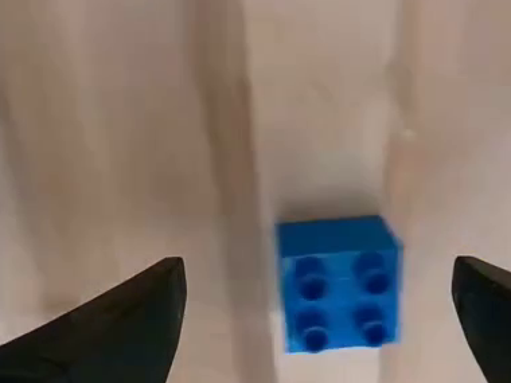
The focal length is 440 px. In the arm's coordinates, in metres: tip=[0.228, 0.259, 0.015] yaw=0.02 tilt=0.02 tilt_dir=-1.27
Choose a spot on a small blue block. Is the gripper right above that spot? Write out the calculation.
Small blue block: at (338, 251)
Where the gripper would land: (326, 274)
Error right in the image ≈ 0.003 m
Error up in the image ≈ 0.005 m
Image right, in the arm's axes = (cos(yaw), sin(yaw)) = (cos(0.02), sin(0.02)) = (1.000, 0.020)
Image up, in the arm's axes = (-sin(yaw), cos(yaw)) = (-0.020, 1.000)
Move = error right × image right + error up × image up = 0.003 × (1.000, 0.020) + 0.005 × (-0.020, 1.000) = (0.003, 0.005) m
Target = tip + move = (0.228, 0.259) + (0.003, 0.005) = (0.231, 0.264) m
Length of the move = √(0.003² + 0.005²) = 0.006 m
Lined up (within 0.02 m)? 0.006 < 0.02, so yes
